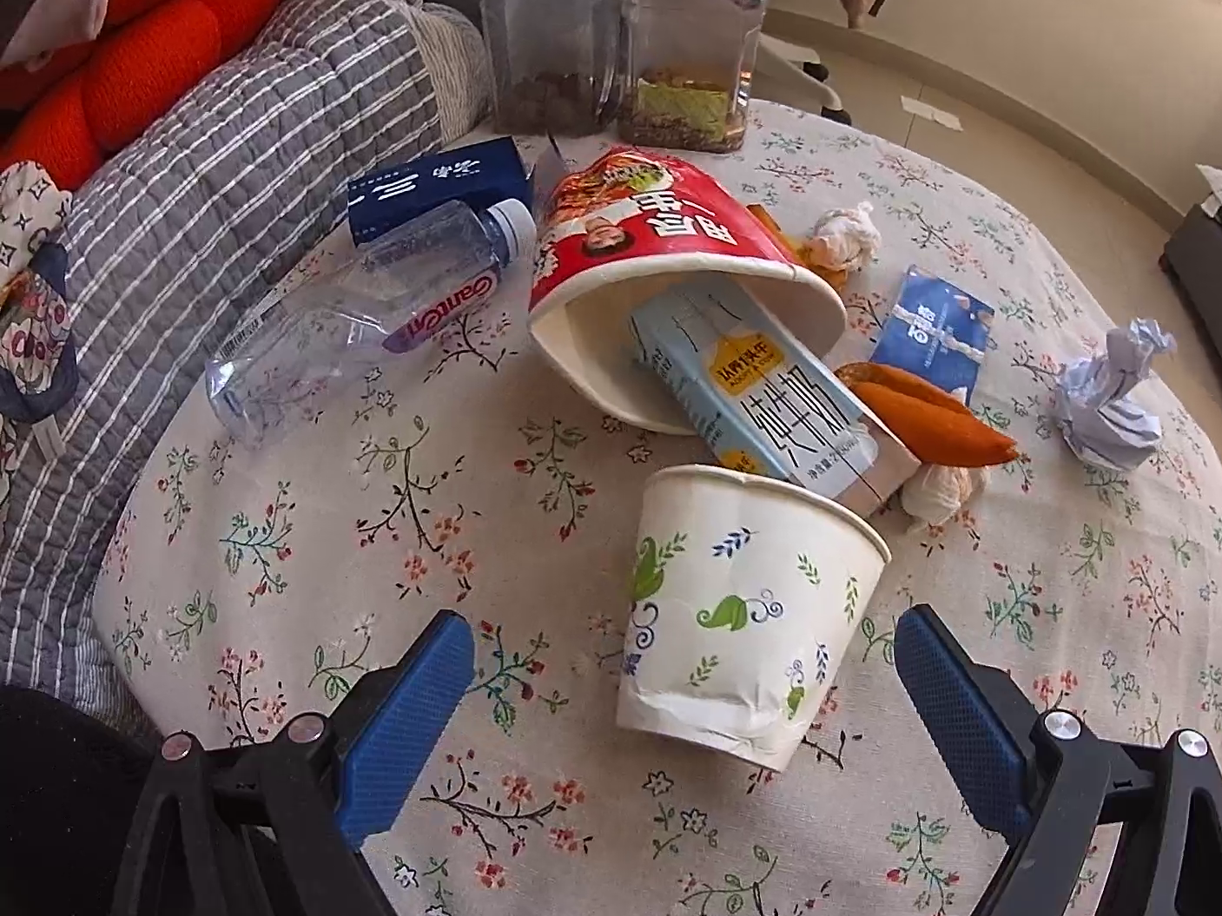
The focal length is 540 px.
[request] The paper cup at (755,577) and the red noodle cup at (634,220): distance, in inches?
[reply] It's about 4.7 in.
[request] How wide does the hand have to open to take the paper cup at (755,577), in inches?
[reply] It measures about 2.7 in.
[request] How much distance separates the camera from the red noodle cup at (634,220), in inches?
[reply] Somewhere near 6.4 in.
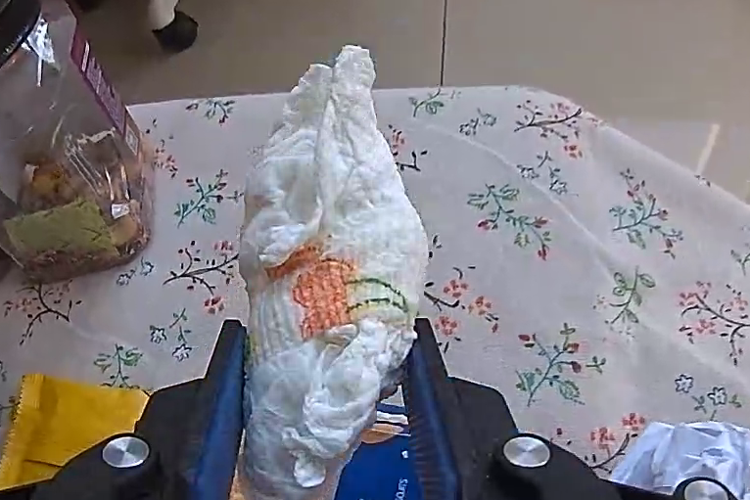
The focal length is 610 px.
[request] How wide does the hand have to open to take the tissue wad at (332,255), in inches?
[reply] It measures about 1.3 in.
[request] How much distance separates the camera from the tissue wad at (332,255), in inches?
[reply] Somewhere near 4.2 in.
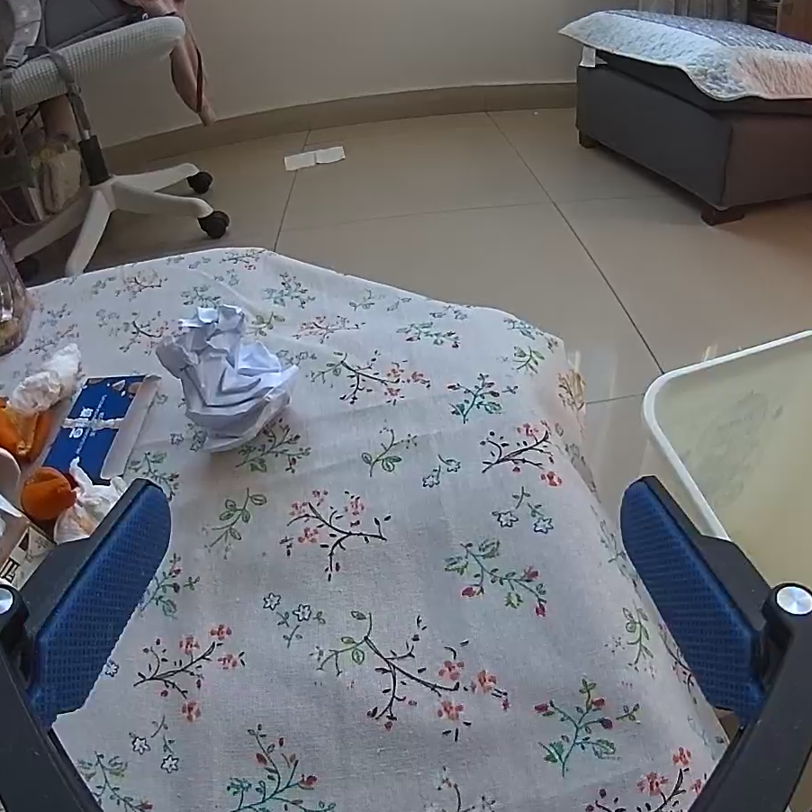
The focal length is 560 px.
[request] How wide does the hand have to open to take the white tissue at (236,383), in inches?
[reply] It measures about 2.8 in.
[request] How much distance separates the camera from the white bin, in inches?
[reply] Somewhere near 15.8 in.
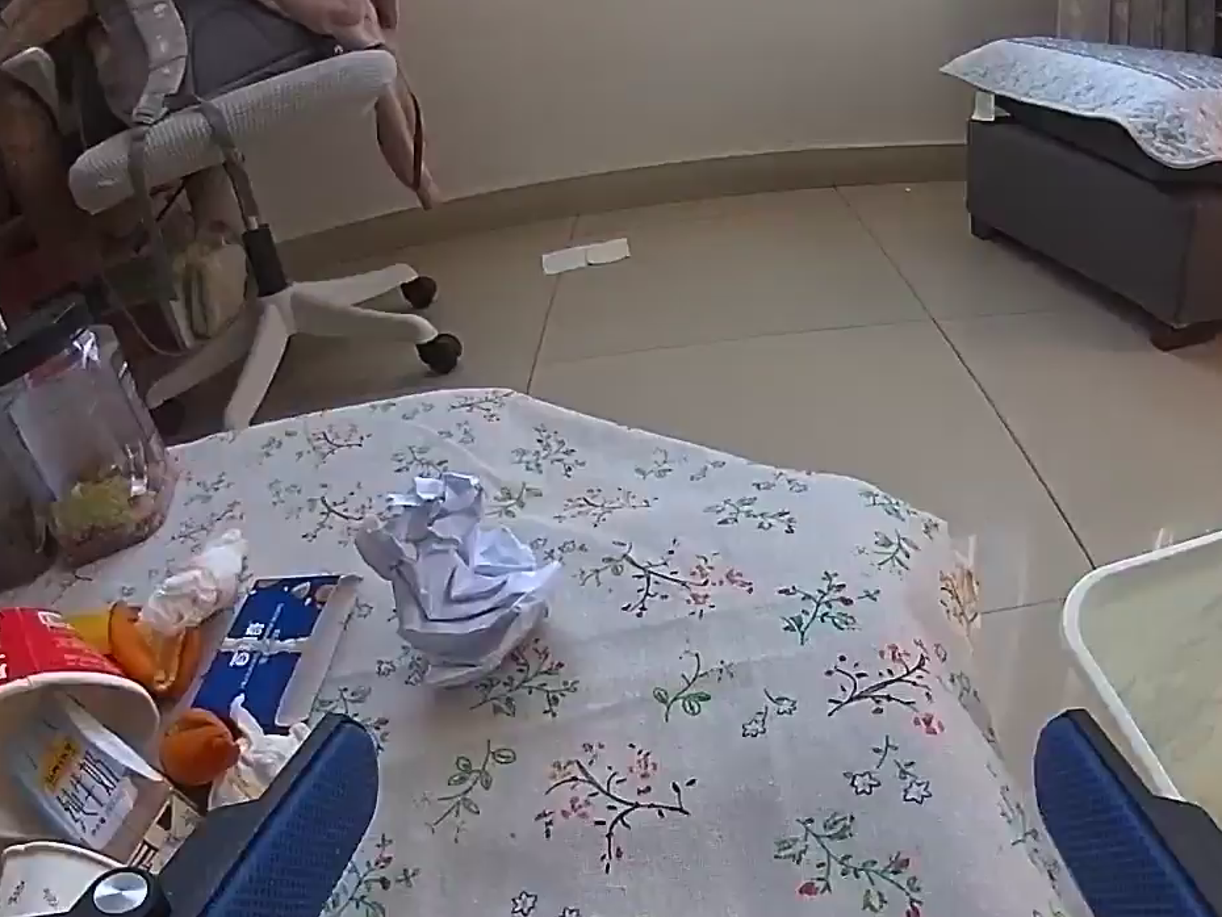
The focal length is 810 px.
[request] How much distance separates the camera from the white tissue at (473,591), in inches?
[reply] Somewhere near 13.0 in.
